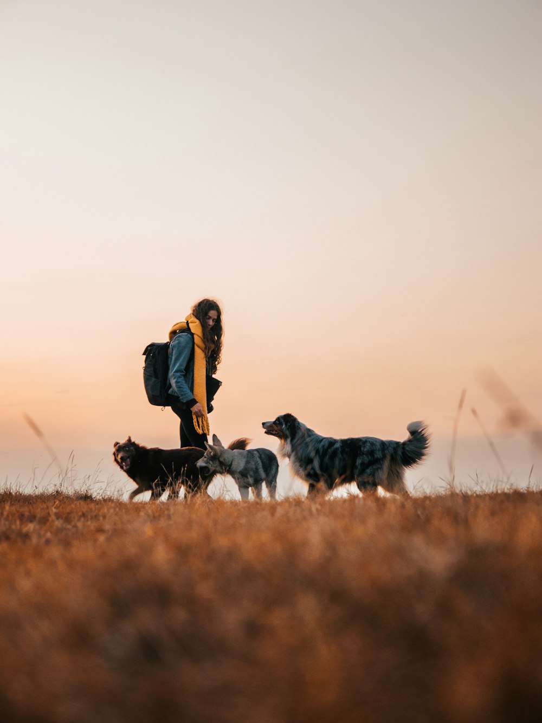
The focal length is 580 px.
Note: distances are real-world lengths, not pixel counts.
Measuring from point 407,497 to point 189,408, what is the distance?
3689 mm

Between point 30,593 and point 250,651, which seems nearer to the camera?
point 250,651

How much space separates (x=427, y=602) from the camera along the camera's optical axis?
6.05 feet

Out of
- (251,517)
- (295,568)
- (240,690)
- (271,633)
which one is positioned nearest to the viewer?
(240,690)

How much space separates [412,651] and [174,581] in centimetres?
96

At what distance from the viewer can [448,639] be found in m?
1.63

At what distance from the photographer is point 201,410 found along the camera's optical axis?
292 inches

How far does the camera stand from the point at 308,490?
20.6 ft

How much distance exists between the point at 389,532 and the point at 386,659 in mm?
1160

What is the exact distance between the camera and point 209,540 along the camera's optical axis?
292 centimetres

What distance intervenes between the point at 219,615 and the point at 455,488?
3.61m

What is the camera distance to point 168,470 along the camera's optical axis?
28.6 feet

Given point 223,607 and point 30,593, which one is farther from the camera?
point 30,593

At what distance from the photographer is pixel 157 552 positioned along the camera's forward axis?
8.52 ft

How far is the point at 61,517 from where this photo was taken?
466 centimetres

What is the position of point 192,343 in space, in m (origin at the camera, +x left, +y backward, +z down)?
(1.05, -7.65, -0.23)

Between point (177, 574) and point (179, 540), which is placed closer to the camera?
point (177, 574)

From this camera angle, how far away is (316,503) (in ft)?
15.0

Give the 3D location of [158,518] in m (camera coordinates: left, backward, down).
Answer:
(0.85, -4.37, 1.19)

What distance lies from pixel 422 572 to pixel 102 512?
11.6 feet

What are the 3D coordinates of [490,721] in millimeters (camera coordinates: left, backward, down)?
(-502, -1314, 821)

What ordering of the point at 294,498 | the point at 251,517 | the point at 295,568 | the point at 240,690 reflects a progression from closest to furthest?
the point at 240,690, the point at 295,568, the point at 251,517, the point at 294,498

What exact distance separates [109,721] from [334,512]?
263 cm
